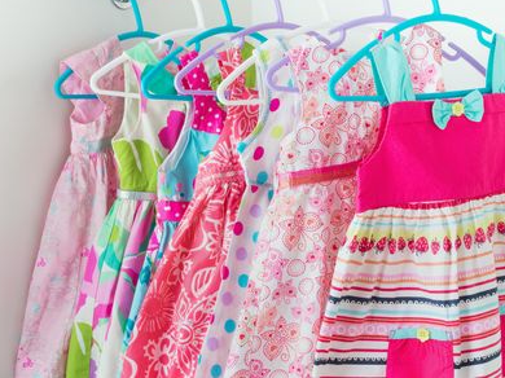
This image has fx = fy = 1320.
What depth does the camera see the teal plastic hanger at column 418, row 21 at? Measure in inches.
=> around 67.6 in
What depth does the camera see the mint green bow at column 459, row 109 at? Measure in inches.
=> around 67.5 in
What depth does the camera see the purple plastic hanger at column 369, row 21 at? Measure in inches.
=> around 72.4 in
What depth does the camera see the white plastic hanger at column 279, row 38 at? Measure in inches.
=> around 71.9 in
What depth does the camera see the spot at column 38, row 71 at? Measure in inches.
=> around 81.4 in
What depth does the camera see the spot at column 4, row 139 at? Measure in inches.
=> around 80.0 in
